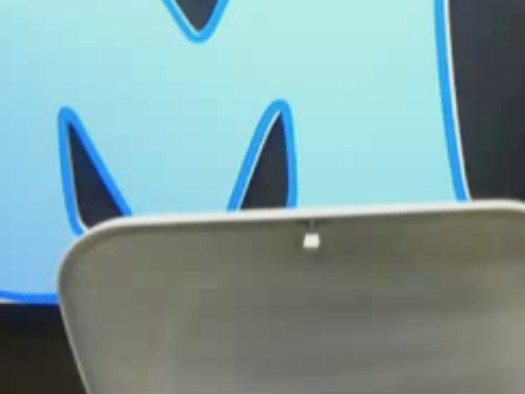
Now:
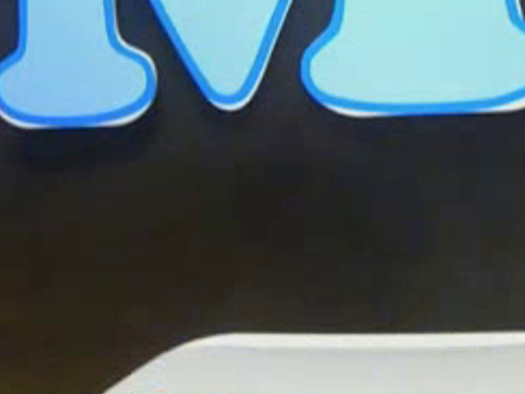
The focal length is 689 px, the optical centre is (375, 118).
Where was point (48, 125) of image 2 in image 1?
[15, 301]
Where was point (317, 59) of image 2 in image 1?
hidden
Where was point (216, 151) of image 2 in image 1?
hidden
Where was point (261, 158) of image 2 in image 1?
hidden
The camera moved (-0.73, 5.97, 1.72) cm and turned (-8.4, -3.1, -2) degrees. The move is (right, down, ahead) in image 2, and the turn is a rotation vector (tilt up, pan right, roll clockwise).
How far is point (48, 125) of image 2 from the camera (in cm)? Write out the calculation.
In image 1: (15, 301)
Lens distortion: too large to triangulate
Estimated depth ~ 39.9 cm
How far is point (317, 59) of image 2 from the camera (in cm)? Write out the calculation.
In image 1: hidden, so can't triangulate
Estimated depth ~ 38.8 cm
